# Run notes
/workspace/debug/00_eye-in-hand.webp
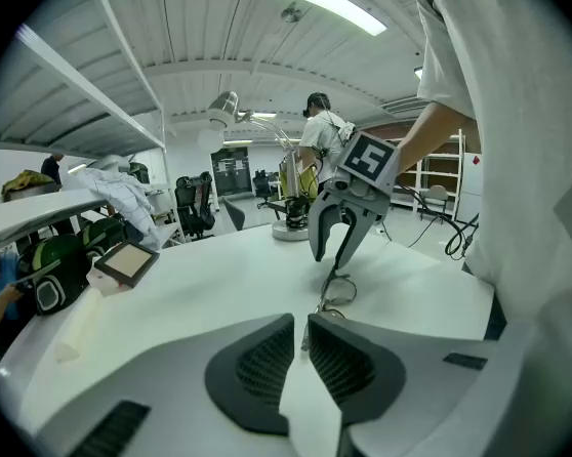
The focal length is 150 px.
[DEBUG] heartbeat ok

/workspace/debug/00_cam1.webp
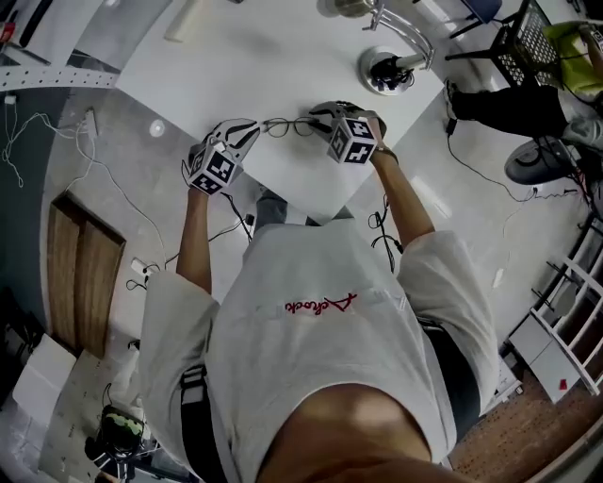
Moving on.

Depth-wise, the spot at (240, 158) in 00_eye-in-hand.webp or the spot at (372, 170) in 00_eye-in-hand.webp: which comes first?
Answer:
spot at (372, 170) in 00_eye-in-hand.webp
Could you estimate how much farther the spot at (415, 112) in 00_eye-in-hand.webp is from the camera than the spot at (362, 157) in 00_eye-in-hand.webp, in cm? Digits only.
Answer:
268
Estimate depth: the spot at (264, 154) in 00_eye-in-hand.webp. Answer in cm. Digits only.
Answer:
516
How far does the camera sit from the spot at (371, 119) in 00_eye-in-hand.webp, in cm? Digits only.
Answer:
403
